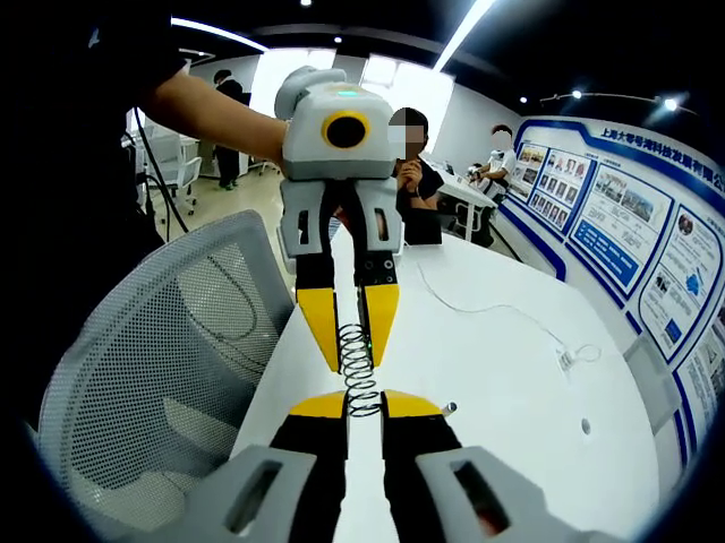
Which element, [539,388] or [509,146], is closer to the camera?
[539,388]

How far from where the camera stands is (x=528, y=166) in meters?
3.02

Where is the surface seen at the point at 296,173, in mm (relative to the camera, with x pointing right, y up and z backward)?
(-48, 72, -145)

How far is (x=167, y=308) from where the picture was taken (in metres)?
0.18

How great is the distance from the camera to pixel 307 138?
0.398ft

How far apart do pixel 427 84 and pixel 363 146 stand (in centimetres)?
487.4

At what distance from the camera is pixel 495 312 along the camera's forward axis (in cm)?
49.4

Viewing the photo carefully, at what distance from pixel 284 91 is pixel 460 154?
480.5 centimetres

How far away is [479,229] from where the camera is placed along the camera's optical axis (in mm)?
2347

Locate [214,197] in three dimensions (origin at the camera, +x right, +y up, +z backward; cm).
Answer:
(-187.3, 102.5, -238.1)

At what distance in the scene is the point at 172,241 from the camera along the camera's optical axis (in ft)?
0.62

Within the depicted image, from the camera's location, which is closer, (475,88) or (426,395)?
(426,395)

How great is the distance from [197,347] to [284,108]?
25.8 centimetres

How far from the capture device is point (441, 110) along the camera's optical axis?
11.430ft

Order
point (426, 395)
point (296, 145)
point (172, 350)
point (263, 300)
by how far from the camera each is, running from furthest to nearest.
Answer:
point (263, 300)
point (426, 395)
point (172, 350)
point (296, 145)

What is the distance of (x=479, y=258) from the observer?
72.0 centimetres

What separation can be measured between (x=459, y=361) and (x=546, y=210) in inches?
133.36
